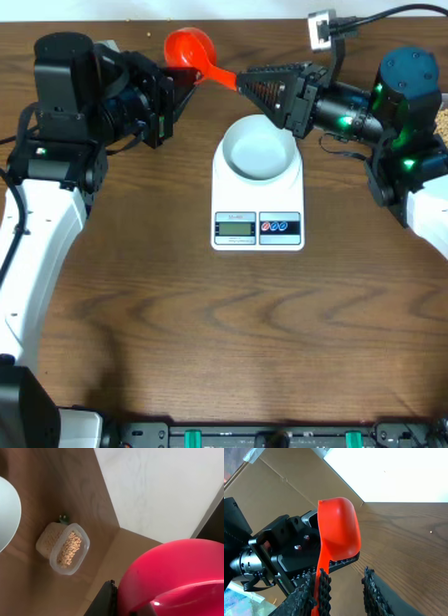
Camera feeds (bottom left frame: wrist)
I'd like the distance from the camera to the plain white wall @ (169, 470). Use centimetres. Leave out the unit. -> 49.0
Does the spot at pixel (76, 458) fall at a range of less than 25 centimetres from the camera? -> no
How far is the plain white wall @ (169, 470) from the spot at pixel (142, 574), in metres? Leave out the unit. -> 0.467
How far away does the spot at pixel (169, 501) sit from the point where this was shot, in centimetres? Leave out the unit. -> 62.3
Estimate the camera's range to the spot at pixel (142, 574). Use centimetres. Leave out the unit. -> 8.0
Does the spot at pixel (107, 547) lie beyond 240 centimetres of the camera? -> no
